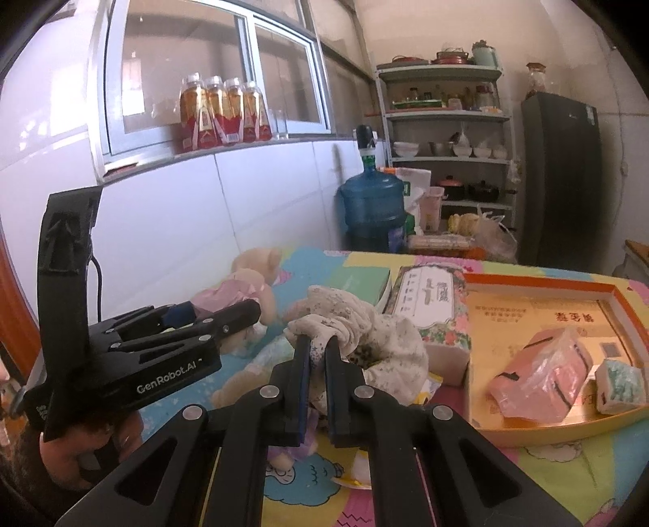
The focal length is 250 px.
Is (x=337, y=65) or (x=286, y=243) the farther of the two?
(x=337, y=65)

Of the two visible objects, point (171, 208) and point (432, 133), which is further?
point (432, 133)

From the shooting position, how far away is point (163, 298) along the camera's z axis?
15.20 inches

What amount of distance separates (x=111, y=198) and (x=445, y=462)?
458 mm

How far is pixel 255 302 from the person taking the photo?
0.574 ft

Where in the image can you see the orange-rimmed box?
(540, 286)

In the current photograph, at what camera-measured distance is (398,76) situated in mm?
1417

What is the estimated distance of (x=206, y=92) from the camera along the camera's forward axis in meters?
0.386

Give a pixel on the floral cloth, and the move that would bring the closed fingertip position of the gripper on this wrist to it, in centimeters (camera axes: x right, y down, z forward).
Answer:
(357, 324), offset (2.0, -1.0, 0.7)

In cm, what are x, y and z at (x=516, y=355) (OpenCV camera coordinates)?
(20.4, 8.1, 19.0)

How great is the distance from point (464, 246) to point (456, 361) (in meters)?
0.825

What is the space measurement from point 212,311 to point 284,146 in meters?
0.630

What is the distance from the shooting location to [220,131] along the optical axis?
17.53 inches

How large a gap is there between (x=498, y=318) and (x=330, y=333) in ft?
0.822

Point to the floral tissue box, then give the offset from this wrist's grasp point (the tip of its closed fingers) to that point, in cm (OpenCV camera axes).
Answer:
(430, 304), offset (10.1, -1.1, 8.4)

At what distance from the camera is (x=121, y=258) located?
1.008ft

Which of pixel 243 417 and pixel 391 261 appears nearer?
pixel 243 417

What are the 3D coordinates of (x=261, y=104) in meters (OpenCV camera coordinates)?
(-0.151, -0.452, 0.535)

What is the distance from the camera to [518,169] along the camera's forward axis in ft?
3.968

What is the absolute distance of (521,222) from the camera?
1551 millimetres
